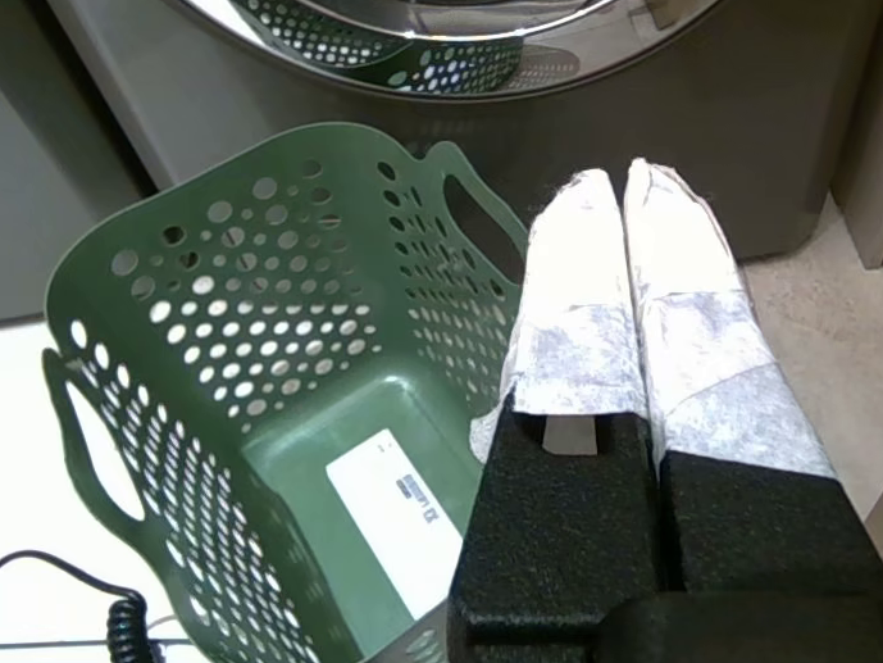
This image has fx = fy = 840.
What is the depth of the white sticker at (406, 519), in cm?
69.8
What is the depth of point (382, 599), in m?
0.691
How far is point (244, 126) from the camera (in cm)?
69.8
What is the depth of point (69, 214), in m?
0.790
